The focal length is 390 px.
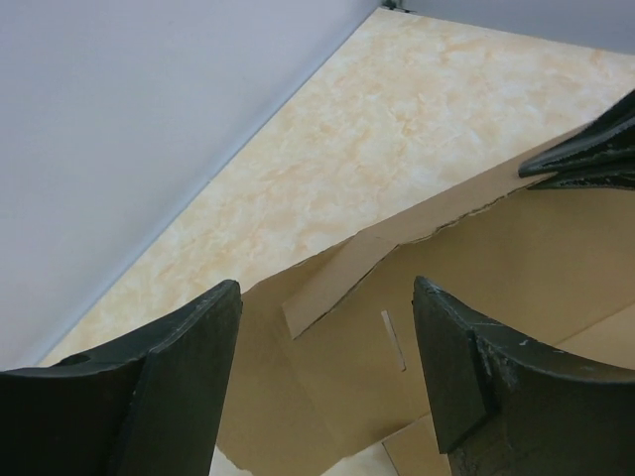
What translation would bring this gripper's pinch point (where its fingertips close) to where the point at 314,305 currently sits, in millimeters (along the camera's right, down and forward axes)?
(-5, 14, 45)

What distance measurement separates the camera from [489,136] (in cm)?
45.4

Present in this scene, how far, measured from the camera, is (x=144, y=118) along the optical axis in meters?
0.392

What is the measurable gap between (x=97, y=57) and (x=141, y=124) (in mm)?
74

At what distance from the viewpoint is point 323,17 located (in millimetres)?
563

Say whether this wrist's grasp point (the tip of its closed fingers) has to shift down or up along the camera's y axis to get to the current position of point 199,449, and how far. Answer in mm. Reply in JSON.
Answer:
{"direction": "down", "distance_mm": 37}

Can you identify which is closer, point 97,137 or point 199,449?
point 199,449

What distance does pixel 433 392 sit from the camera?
119mm

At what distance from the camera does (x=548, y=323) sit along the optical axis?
0.303m

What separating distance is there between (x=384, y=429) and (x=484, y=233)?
169 mm

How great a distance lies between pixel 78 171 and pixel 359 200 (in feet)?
0.918

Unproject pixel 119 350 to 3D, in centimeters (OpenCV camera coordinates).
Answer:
(-4.3, 2.4, 8.2)

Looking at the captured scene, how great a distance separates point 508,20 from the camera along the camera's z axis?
22.80 inches

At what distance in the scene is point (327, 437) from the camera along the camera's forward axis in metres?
0.280

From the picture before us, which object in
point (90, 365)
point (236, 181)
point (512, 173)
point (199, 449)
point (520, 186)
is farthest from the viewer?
point (236, 181)

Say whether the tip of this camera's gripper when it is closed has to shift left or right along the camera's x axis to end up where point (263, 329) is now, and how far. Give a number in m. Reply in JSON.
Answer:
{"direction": "left", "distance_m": 0.035}

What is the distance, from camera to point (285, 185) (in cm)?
46.2

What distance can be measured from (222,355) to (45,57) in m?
0.313

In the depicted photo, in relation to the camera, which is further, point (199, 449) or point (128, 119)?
point (128, 119)

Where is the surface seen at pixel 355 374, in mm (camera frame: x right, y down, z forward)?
(22, 92, 262)

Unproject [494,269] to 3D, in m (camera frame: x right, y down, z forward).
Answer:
(0.117, 0.021, 0.263)

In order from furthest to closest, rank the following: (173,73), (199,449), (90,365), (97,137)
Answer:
(173,73) → (97,137) → (199,449) → (90,365)

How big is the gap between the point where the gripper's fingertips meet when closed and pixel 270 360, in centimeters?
10.3

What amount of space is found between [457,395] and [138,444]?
0.072 m

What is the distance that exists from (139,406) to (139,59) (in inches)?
15.03

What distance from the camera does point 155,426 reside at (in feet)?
0.252

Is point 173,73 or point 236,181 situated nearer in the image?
point 173,73
